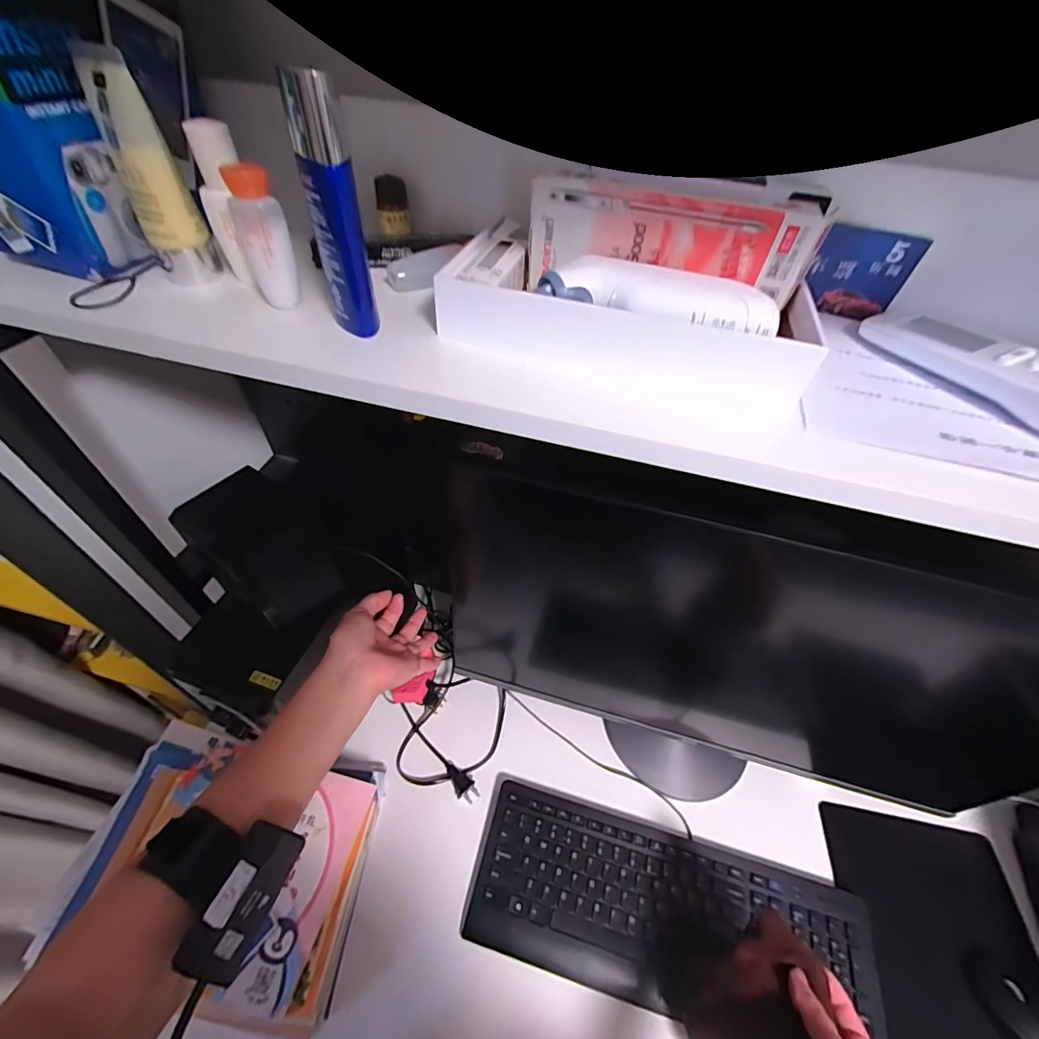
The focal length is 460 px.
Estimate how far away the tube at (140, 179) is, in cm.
25.7
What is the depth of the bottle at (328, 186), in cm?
22.3
